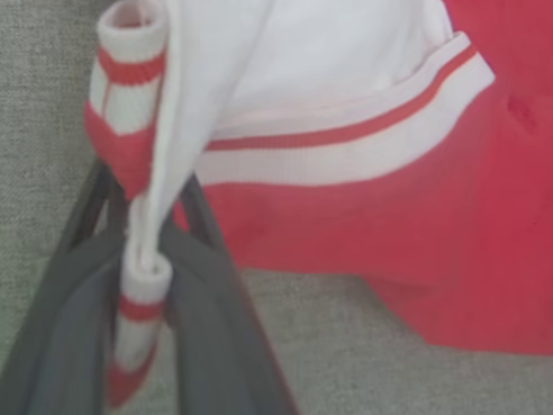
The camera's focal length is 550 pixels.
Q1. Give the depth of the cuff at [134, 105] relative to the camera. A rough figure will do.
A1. It's 8 cm away.

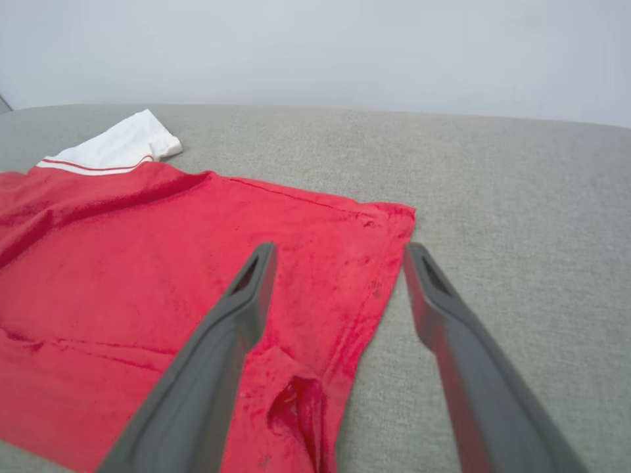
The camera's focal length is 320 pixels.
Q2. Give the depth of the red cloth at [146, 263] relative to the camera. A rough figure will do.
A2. It's 26 cm away.

